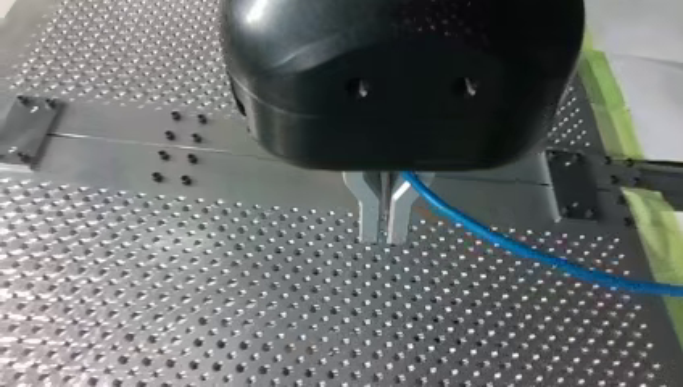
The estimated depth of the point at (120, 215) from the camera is 50.0 centimeters.
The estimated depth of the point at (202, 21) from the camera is 67.7 centimeters.
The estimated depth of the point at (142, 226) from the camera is 49.6 centimeters.
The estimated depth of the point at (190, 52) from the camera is 64.3 centimeters.
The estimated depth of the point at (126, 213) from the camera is 50.3 centimeters.
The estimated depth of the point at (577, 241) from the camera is 54.2 centimeters.
